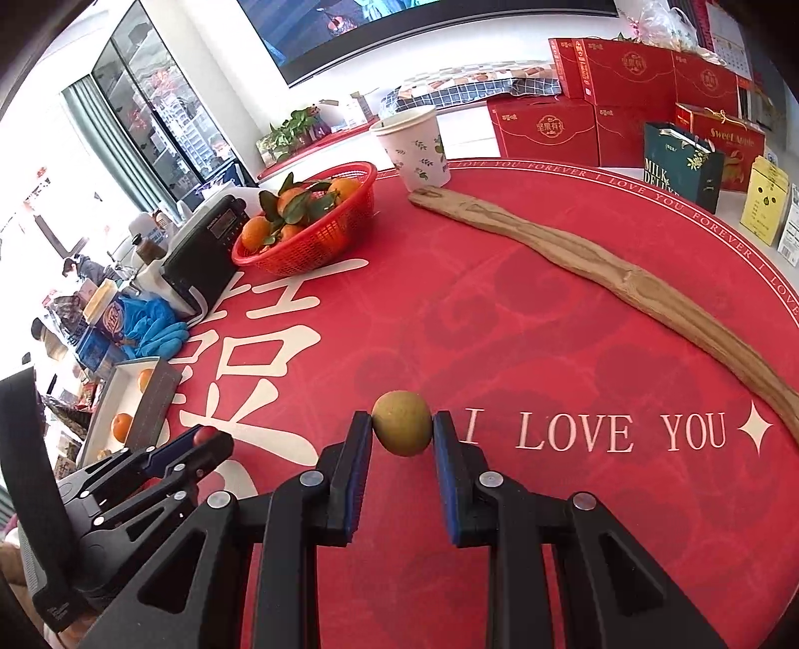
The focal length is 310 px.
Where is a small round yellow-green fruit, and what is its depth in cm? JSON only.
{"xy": [402, 423], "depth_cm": 11.5}
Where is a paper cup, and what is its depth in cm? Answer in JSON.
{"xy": [415, 148], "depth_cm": 25.6}
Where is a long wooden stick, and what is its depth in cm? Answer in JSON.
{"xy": [624, 280], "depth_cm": 14.2}
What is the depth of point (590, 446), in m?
0.112
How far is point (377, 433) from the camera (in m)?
0.119
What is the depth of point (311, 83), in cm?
129.2
